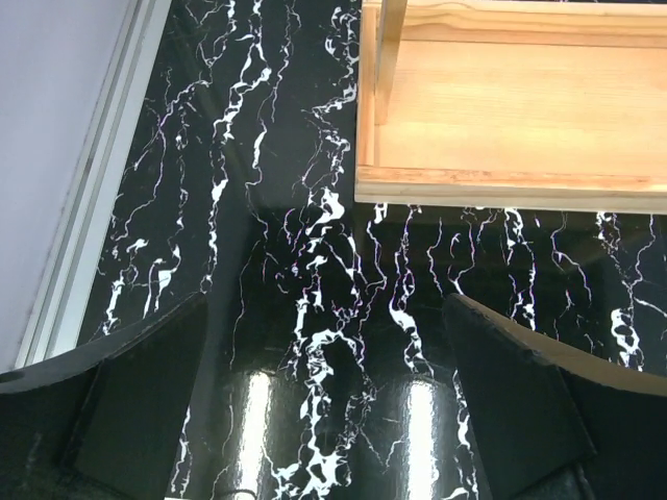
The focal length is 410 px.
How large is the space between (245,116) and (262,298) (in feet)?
0.719

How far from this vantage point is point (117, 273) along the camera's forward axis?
16.42 inches

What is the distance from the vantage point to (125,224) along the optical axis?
43.4 cm

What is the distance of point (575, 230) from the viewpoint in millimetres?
429

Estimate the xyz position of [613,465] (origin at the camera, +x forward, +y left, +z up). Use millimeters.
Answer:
(64, -44, -34)

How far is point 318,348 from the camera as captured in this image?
393 millimetres

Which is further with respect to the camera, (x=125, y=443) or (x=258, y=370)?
(x=258, y=370)

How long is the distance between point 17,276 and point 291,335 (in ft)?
0.983

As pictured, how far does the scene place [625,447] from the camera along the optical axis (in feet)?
0.198

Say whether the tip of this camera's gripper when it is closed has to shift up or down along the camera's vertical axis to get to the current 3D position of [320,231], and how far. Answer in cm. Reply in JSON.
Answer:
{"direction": "up", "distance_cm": 4.3}

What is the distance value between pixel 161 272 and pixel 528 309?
37.5 centimetres

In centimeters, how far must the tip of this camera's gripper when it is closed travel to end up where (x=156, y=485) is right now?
7.5

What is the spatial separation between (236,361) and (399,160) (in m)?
0.272

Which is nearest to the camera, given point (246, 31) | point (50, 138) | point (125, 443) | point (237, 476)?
point (125, 443)

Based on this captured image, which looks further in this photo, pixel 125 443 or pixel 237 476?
pixel 237 476

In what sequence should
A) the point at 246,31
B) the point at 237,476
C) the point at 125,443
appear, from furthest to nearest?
the point at 246,31
the point at 237,476
the point at 125,443

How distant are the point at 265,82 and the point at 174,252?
23.1 cm

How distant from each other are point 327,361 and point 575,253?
0.280 meters

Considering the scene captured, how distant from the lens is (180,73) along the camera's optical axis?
49.5 centimetres

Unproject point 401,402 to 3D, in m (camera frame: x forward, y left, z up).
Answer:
(0.377, -0.062, -0.139)

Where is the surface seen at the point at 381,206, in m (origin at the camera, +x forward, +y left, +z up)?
(0.438, -0.050, 0.051)

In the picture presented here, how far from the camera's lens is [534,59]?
49.0 cm

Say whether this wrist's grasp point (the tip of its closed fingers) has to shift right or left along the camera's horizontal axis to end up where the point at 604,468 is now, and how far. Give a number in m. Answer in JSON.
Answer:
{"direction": "right", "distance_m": 0.046}

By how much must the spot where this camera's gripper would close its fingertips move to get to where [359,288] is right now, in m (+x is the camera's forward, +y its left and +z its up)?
(0.262, -0.026, -0.015)

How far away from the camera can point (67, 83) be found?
47.1cm

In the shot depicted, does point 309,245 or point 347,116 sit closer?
point 309,245

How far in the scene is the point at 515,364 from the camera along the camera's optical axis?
0.312 feet
